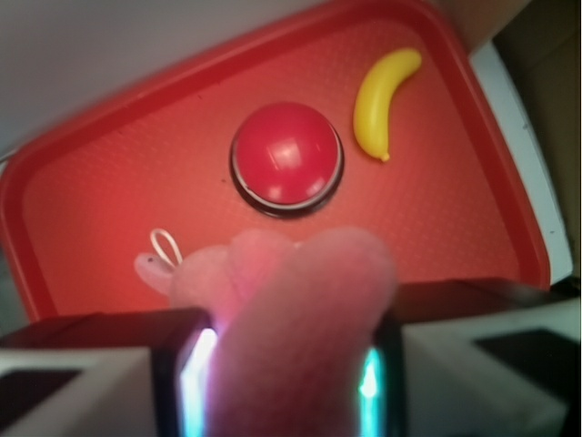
Would the red tray at x=136, y=166 mostly fit inside a crop of the image's left half?
Yes

Scanning the photo bottom row first and moving up, which gets encountered later, the banana or the red button at x=287, y=155?
The banana

Which way should a virtual pan shift the view, left or right, so that the banana drifts toward the edge?
Left

If things can only be pushed leftward in the camera's view, which of the banana or the red button at x=287, y=155 should be pushed to widen the gap between them?
The red button

Moving the red tray at x=136, y=166 the greatest distance sideways to touch a side border, which border, right or left, would it touch?
Right

